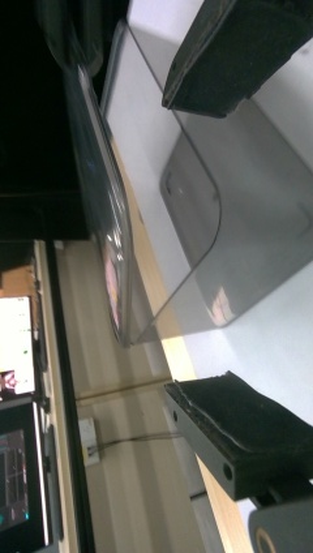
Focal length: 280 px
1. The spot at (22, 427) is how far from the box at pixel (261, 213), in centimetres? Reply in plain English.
The segment joining the box at pixel (261, 213) and the spot at (22, 427) has a length of 166.8 centimeters.
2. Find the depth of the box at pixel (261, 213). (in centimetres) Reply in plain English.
The camera is separated from the box at pixel (261, 213) by 13.9 centimeters.
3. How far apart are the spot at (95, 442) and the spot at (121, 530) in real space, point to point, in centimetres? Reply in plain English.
The 3D distance between the spot at (95, 442) and the spot at (121, 530) comes to 31.3 centimeters.
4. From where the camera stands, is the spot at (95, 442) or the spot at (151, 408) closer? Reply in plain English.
For the spot at (95, 442) versus the spot at (151, 408), closer to the camera is the spot at (95, 442).
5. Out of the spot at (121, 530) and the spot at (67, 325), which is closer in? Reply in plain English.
Between the spot at (121, 530) and the spot at (67, 325), the lens is nearest to the spot at (121, 530).
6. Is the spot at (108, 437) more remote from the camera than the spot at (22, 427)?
No.
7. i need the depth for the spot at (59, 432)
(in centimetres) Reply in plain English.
From where the picture was taken, the spot at (59, 432) is about 112.5 centimeters away.
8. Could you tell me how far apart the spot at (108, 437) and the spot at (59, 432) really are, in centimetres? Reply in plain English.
As the crow flies, the spot at (108, 437) to the spot at (59, 432) is 21.9 centimeters.
